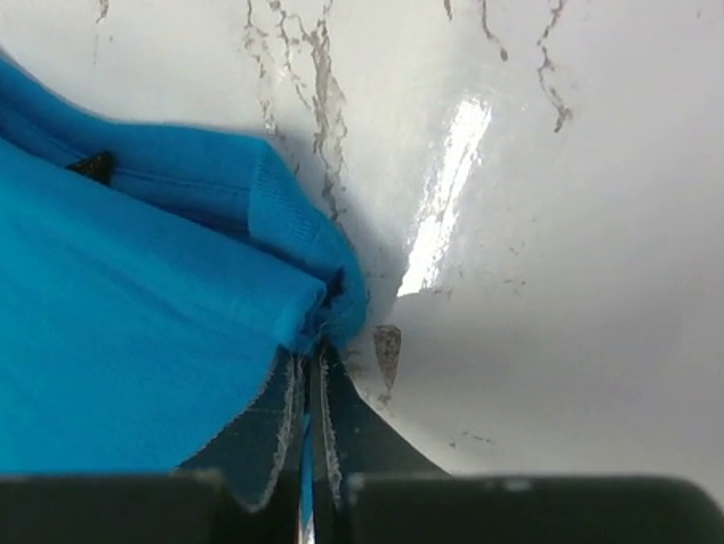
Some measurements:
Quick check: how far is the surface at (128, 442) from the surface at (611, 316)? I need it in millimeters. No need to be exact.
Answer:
About 139 mm.
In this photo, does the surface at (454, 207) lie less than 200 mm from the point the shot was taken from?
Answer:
yes
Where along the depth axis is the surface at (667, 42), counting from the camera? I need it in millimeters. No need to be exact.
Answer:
The camera is 103 mm from the surface at (667, 42).
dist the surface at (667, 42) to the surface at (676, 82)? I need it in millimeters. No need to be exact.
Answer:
Around 7 mm.
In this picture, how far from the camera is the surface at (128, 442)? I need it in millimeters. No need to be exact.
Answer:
182 mm or so.
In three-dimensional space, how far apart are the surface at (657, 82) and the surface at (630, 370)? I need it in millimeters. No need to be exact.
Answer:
Roughly 51 mm.
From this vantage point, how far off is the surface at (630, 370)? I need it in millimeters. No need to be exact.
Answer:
It's about 118 mm away.
